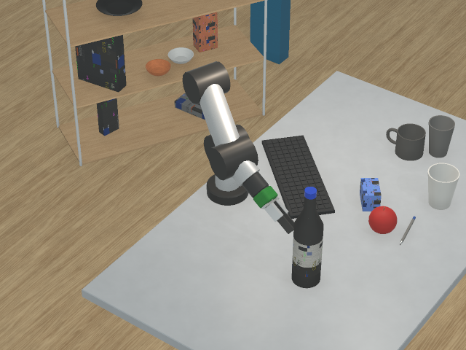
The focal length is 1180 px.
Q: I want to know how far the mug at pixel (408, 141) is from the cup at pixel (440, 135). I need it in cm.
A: 9 cm
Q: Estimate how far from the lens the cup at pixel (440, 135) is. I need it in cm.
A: 346 cm
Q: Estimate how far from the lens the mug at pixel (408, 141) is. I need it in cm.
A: 347 cm
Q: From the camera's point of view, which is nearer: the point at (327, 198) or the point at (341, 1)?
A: the point at (327, 198)
